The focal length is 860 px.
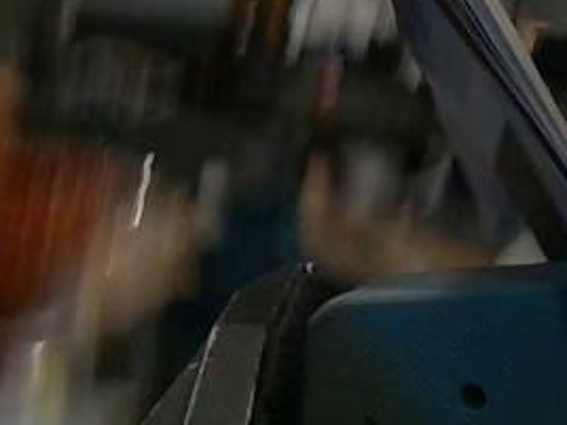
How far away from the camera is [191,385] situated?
0.277ft

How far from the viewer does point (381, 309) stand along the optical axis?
3.61 inches

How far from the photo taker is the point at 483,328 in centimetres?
8.8

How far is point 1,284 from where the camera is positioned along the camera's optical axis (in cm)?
37.6

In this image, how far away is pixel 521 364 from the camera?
0.285 feet

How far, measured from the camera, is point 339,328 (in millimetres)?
93

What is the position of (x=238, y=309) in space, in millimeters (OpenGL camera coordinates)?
(-5, -11, -96)

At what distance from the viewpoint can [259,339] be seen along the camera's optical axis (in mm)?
91

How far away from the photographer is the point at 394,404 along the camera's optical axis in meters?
0.091

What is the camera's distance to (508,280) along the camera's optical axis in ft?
0.291
